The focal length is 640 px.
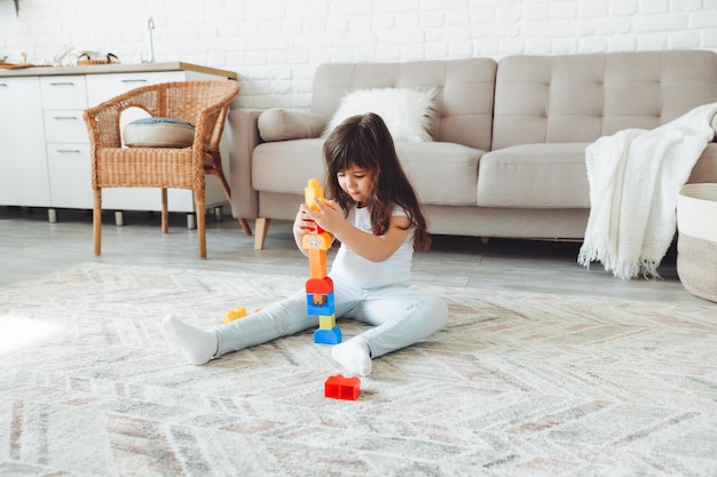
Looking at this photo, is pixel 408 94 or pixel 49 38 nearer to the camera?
pixel 408 94

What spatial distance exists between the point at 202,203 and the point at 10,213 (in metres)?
1.96

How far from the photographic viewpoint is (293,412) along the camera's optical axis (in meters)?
1.09

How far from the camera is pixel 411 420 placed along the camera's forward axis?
1.06 metres

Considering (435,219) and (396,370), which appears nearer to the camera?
(396,370)

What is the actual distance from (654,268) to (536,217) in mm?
415

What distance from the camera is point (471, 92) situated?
9.31ft

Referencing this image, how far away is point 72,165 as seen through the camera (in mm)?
3279

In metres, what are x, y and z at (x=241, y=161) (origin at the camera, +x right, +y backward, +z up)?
(-0.48, -2.60, 0.31)

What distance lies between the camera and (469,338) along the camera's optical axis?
149 cm

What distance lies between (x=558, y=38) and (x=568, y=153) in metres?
1.04

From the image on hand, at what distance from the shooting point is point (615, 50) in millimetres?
2887

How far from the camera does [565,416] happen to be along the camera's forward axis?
106cm

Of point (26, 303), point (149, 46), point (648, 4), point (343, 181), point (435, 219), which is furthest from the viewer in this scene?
point (149, 46)

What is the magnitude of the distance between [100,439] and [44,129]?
2.73m

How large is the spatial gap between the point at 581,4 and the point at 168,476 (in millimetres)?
2755

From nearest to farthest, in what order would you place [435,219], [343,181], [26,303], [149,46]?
[343,181]
[26,303]
[435,219]
[149,46]

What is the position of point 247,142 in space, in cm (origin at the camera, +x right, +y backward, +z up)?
(-45, -258, 39)

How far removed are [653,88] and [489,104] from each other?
2.18 ft

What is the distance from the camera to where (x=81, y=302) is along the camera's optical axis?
1837 mm

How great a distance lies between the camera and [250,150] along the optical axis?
2.58m

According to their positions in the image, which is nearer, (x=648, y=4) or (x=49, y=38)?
(x=648, y=4)

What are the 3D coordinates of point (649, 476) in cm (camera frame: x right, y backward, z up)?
(40, -88, -33)
